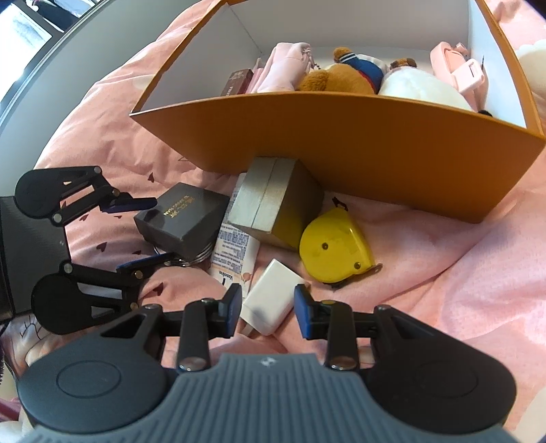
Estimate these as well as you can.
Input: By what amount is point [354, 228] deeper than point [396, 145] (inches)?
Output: 2.4 inches.
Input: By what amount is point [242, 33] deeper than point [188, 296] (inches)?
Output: 3.0 inches.
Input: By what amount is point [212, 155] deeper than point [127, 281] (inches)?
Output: 2.2 inches.
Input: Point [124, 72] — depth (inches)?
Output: 12.7 inches.
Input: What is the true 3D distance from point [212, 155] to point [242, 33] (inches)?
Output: 8.3 inches.
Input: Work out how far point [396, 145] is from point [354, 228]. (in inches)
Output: 3.0 inches.
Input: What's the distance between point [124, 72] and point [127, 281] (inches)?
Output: 14.5 inches.
